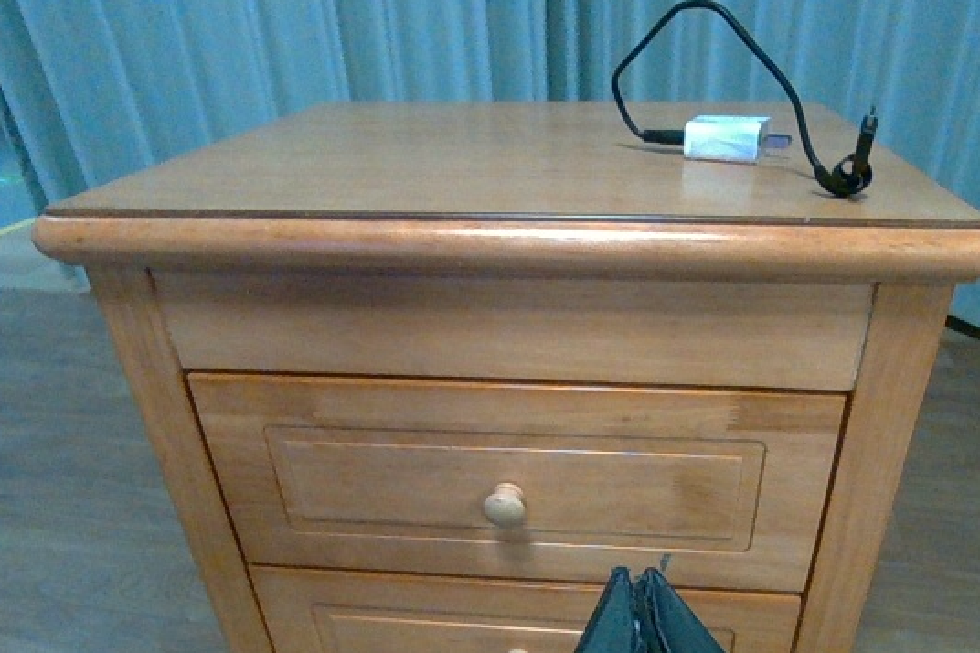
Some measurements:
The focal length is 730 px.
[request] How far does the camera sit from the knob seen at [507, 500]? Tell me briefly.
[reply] It's roughly 0.415 m from the lens.
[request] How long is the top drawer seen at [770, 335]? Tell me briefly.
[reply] It's about 0.367 m long.
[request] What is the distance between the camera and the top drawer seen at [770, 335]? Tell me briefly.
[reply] Maybe 0.362 m.
